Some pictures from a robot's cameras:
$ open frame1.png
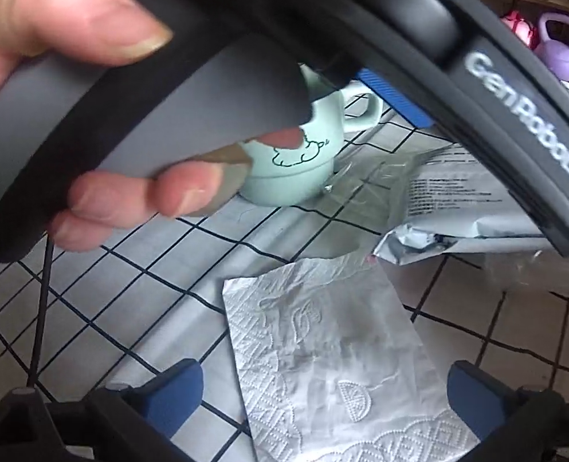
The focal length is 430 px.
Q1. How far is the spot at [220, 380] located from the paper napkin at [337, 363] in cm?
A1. 5.4 centimetres

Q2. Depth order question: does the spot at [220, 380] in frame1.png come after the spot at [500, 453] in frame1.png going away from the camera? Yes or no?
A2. yes

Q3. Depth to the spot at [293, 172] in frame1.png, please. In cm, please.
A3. 24.2 centimetres

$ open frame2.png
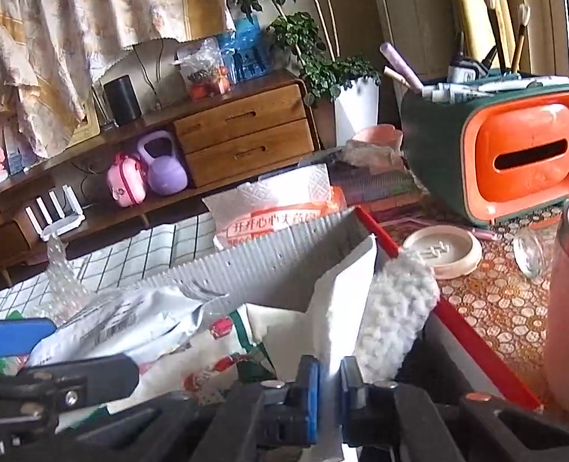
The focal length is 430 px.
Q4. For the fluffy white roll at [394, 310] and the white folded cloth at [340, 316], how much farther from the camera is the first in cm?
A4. 3.6 centimetres

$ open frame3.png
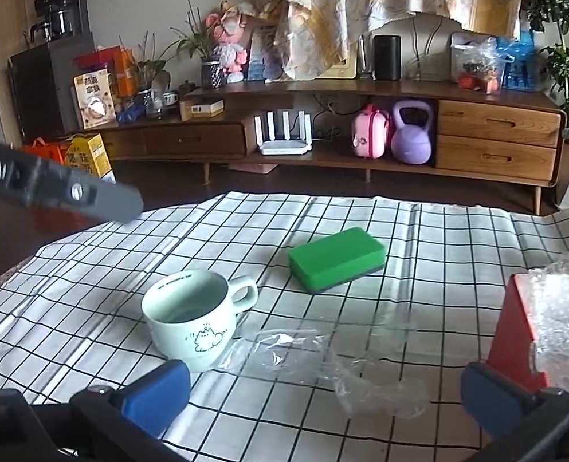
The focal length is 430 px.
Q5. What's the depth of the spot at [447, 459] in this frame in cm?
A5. 27.2 centimetres

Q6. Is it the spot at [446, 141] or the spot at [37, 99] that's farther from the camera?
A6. the spot at [37, 99]

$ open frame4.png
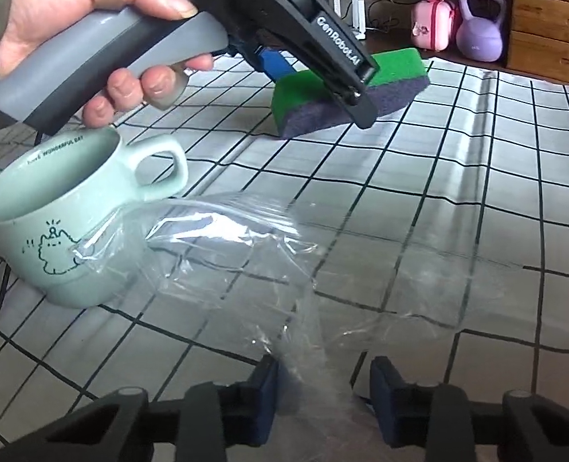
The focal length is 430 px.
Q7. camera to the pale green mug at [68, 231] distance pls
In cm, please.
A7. 16.3 centimetres

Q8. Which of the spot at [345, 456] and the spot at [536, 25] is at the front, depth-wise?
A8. the spot at [345, 456]

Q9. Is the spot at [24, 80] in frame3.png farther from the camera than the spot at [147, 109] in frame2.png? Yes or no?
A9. yes

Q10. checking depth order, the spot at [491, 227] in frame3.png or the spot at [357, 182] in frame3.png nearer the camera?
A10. the spot at [491, 227] in frame3.png

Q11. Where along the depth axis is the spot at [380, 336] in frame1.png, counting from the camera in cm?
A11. 18.8 centimetres

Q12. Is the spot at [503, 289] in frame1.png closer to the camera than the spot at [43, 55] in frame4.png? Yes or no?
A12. no

